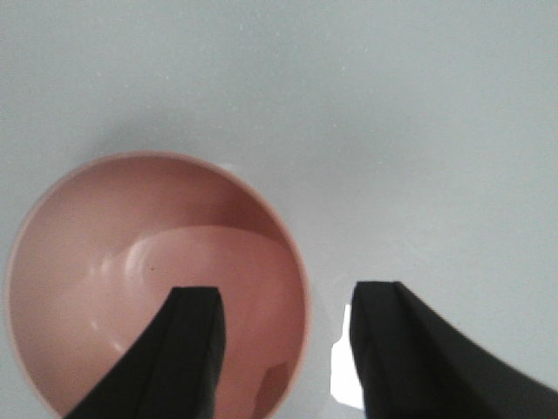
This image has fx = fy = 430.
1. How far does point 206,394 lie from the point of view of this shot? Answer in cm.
About 8 centimetres
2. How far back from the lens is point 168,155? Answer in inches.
About 7 inches
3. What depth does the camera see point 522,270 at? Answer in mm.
About 225 millimetres
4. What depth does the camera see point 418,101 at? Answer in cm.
About 23 centimetres
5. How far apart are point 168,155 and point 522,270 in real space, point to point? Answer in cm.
About 19 centimetres
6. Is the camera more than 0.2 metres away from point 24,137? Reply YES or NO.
YES
